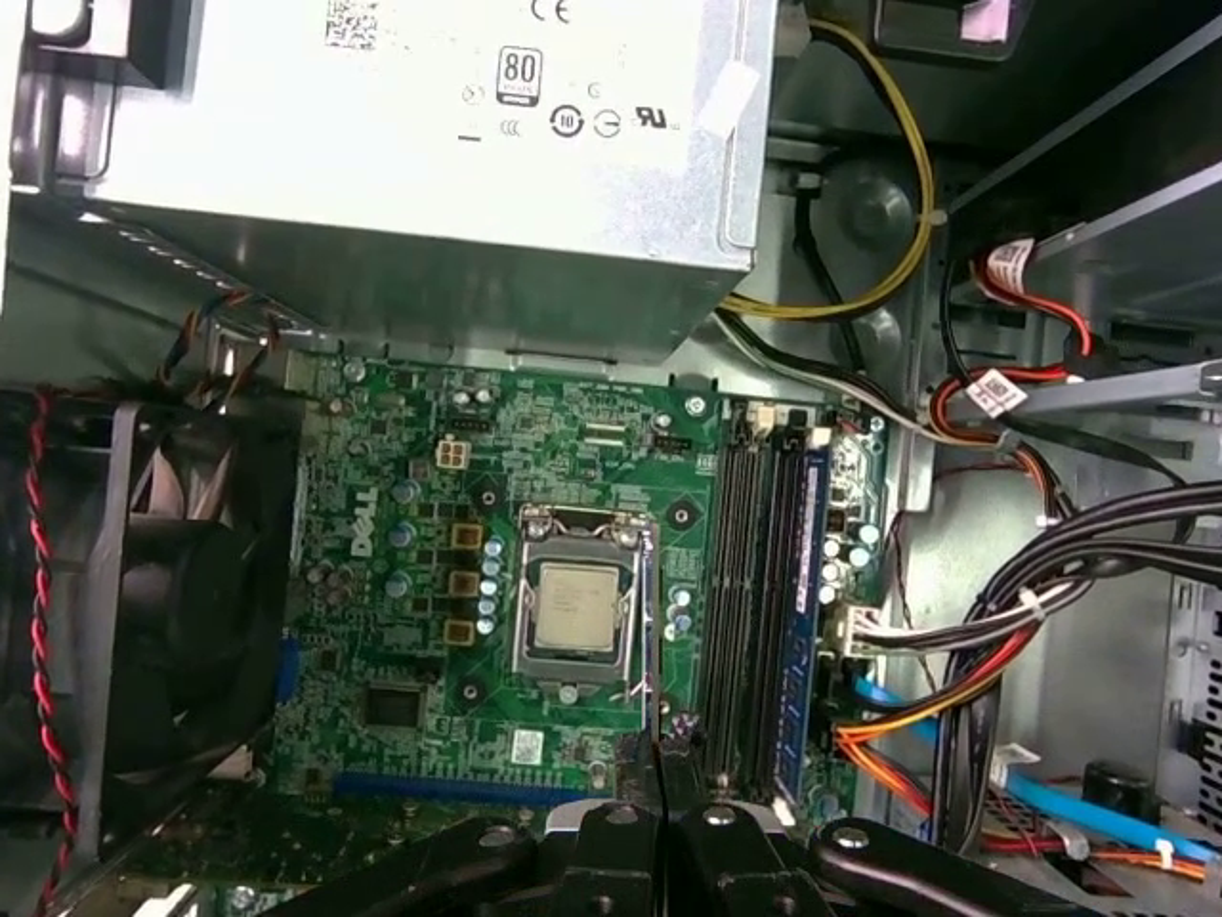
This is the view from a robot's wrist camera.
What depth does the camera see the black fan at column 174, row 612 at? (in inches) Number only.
7
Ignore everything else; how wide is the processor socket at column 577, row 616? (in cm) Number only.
5
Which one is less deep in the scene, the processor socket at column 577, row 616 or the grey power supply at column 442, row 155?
grey power supply
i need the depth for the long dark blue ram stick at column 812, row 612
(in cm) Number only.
27
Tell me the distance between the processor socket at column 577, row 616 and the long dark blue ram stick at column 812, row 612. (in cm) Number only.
9
